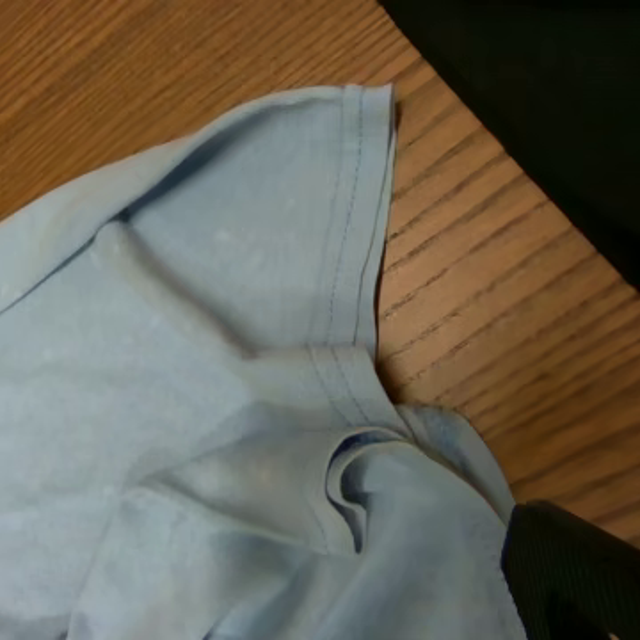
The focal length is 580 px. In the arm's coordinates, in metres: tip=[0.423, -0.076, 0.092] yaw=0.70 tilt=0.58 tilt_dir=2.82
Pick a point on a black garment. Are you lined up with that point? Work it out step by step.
Black garment: pixel (639, 98)
Spot straight below the gripper: (329, 446)
Error right in the image ≈ 0.089 m
Error up in the image ≈ 0.101 m
Image right, in the arm's axes = (cos(yaw), sin(yaw)) = (cos(0.70), sin(0.70)) = (0.765, 0.644)
Image up, in the arm's axes = (-sin(yaw), cos(yaw)) = (-0.644, 0.765)
Move = error right × image right + error up × image up = 0.089 × (0.765, 0.644) + 0.101 × (-0.644, 0.765) = (0.003, 0.135) m
New position = tip + move = (0.423, -0.076) + (0.003, 0.135) = (0.426, 0.059) m
Length of the move = √(0.003² + 0.135²) = 0.135 m
Lined up (within 0.02 m)? 0.135 ≥ 0.02, so no
